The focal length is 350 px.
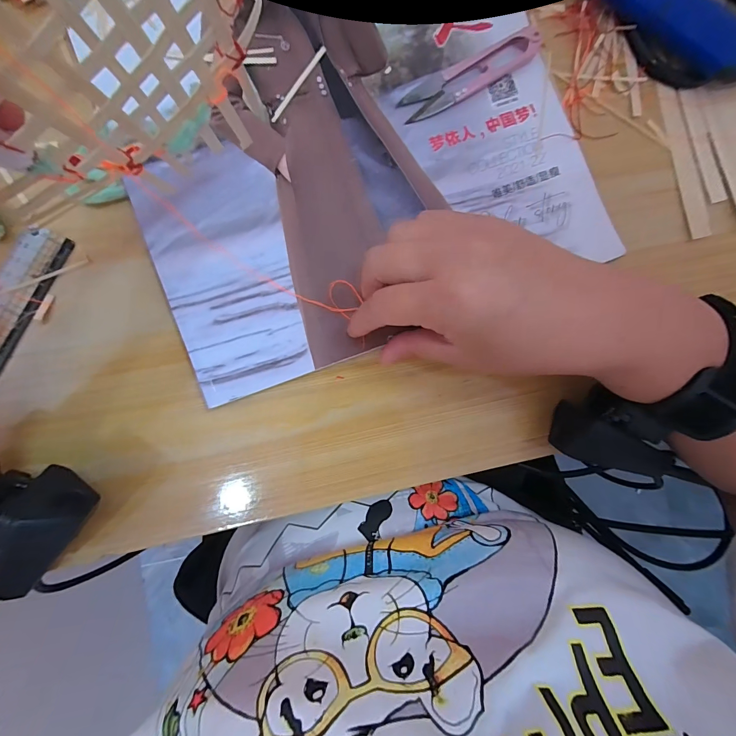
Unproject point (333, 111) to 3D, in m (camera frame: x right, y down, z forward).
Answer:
(-0.023, -0.167, 0.230)

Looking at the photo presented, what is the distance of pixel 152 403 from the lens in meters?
0.222

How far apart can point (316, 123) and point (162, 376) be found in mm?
190

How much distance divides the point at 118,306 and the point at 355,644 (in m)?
0.232

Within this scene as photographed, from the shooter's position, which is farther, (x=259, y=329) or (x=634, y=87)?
(x=634, y=87)

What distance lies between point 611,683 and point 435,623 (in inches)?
2.77

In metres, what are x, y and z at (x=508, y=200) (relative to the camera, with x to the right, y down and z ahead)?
(0.095, -0.113, 0.237)

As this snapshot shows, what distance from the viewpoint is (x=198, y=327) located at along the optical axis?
0.215 meters

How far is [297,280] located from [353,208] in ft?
0.196

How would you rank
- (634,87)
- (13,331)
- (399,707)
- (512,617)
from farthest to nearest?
(634,87) > (13,331) > (512,617) > (399,707)

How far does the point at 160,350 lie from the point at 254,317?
63mm

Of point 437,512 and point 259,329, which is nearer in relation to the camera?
point 259,329

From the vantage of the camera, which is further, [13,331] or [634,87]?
[634,87]

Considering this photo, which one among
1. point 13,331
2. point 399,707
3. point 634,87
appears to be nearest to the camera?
point 399,707

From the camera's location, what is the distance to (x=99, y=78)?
0.120 meters

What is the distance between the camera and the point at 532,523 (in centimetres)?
21.4

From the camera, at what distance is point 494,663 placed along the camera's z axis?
0.461ft

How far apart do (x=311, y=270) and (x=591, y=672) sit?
241 mm

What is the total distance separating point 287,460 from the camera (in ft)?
0.750

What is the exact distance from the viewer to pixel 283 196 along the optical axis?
0.227m

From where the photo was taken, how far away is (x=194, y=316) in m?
0.215

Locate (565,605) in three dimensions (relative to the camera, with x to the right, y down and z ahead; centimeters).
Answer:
(9.0, 10.8, 16.0)

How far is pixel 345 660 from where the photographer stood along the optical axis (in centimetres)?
15.2
